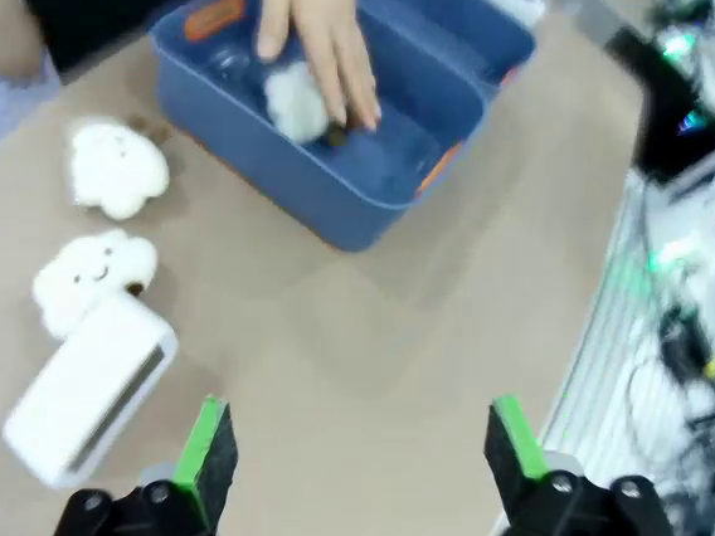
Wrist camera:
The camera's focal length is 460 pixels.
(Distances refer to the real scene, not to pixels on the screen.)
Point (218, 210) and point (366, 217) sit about 5 inches from each other.
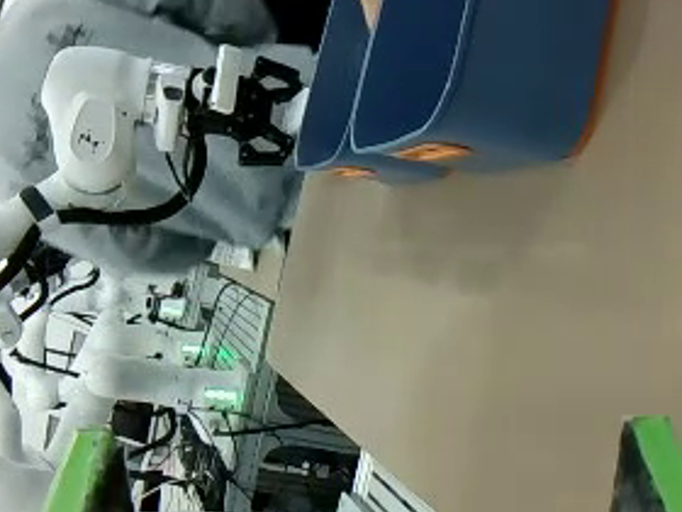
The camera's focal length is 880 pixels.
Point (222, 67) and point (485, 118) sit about 21 inches from each other.
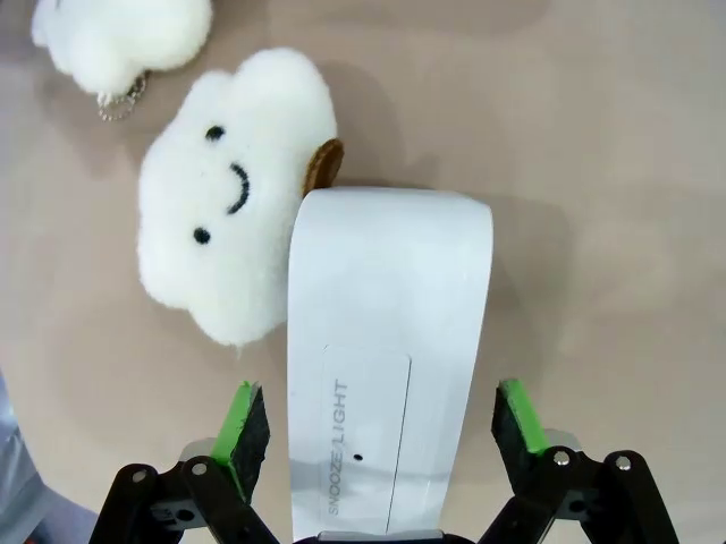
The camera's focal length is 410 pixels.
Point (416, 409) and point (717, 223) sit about 7 inches from each other.
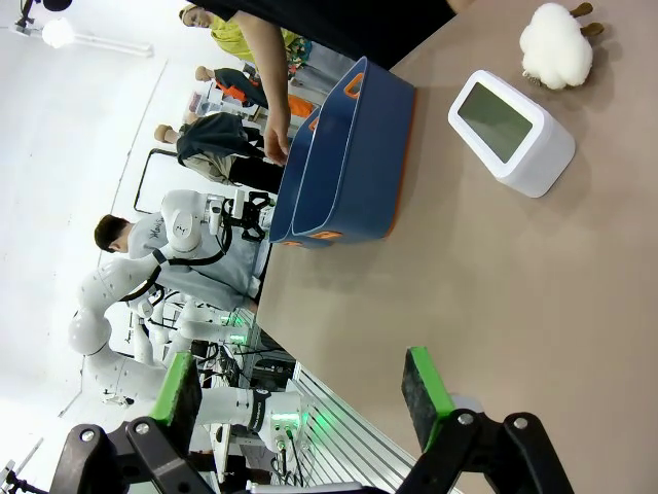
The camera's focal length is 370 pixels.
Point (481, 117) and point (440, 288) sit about 7 inches from each other.
